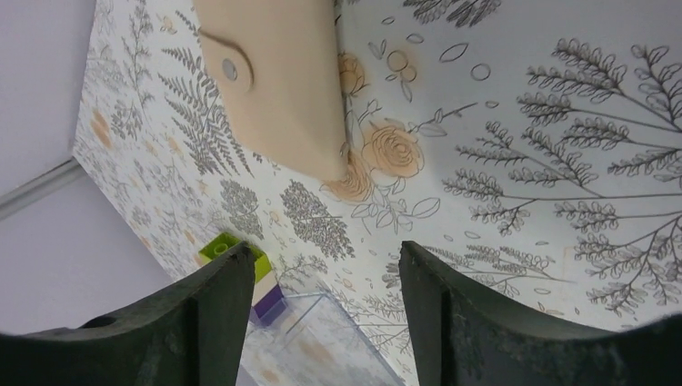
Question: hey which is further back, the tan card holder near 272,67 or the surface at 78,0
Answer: surface at 78,0

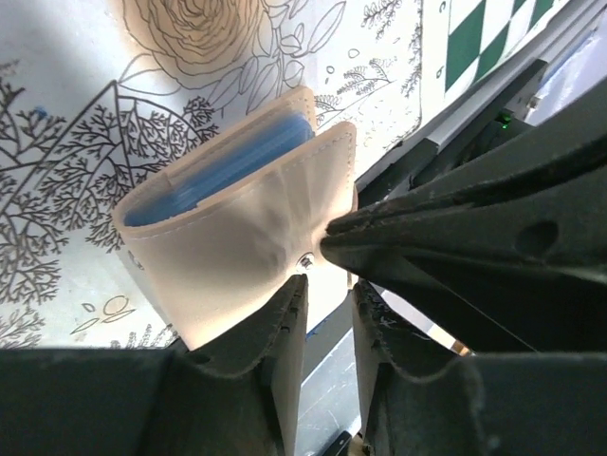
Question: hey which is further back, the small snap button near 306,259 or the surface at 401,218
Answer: small snap button near 306,259

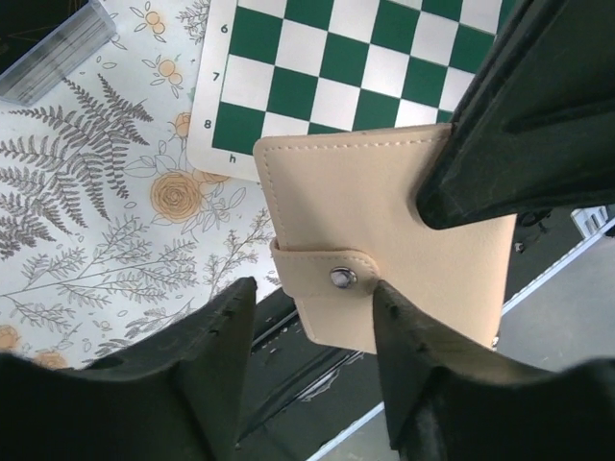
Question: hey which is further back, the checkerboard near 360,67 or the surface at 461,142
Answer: checkerboard near 360,67

